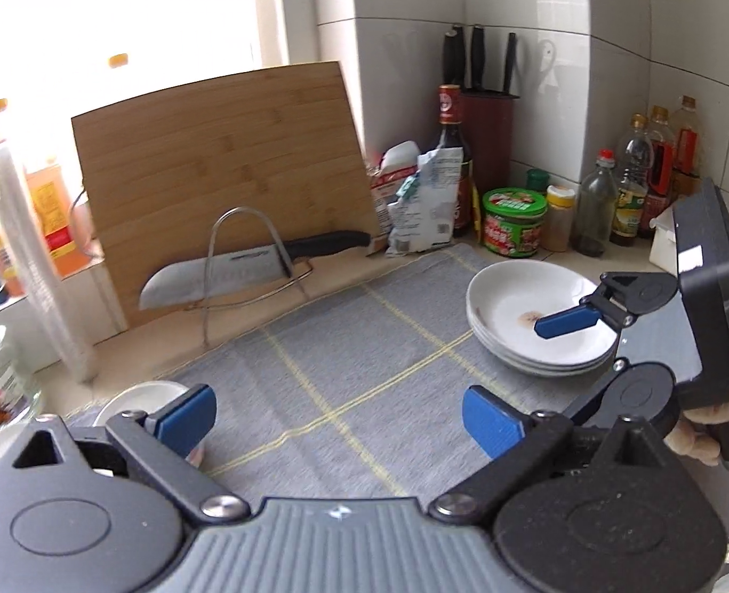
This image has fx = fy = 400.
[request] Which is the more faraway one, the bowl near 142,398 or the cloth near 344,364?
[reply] cloth
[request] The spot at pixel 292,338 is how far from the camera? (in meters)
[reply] 0.458
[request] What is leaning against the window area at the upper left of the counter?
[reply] A wooden cutting board
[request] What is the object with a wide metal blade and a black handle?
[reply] It is a kitchen knife.
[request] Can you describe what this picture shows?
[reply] A gripper with blue-tipped fingers is held over a kitchen counter covered by a grey cloth with yellow lines, with white dishes, a knife, a cutting board and various bottles around it, and another similar gripper at the right.
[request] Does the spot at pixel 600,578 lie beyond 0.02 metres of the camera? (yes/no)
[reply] Yes
